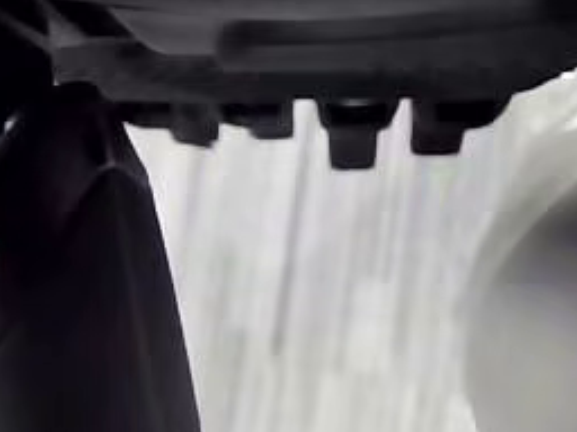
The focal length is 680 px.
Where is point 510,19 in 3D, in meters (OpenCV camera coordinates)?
(0.020, -0.018, 0.064)

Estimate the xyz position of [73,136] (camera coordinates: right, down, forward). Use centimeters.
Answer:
(-2.0, -0.8, 6.3)

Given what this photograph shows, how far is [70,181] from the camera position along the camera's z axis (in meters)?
0.061

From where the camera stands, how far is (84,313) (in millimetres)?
61

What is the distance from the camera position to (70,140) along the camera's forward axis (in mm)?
62

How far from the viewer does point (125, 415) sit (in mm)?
67

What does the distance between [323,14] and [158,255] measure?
0.034 m

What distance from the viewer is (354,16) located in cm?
6.2

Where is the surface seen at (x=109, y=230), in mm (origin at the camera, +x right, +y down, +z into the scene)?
(-18, 1, 66)

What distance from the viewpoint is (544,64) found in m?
0.073

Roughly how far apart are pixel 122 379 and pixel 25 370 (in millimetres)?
13

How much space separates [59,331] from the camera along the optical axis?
0.190ft

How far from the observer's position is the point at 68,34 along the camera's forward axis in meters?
0.064

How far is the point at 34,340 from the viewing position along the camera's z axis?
0.181 feet
